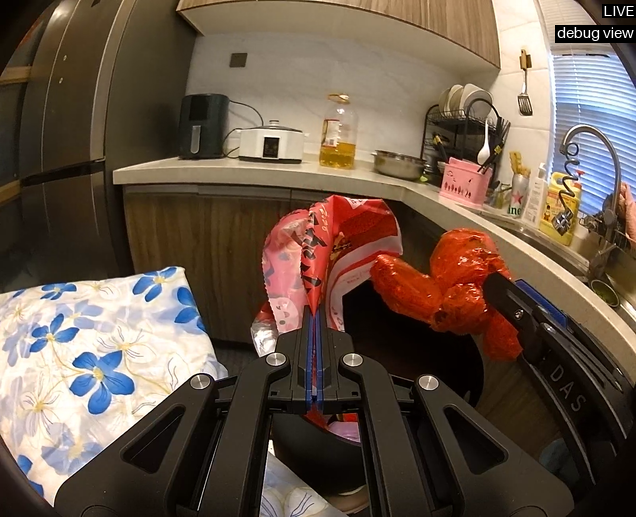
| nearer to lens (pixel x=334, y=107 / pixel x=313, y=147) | Pixel x=334, y=107. |
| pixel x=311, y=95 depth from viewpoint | 102.6cm. |
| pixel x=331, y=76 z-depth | 98.7cm. |
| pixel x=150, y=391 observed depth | 17.9cm. |
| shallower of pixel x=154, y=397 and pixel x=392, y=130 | Pixel x=154, y=397. |
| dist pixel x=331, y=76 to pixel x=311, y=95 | 15.3cm. |
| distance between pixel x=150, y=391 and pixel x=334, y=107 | 107.7cm. |
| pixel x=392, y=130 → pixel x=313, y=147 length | 43.6cm. |
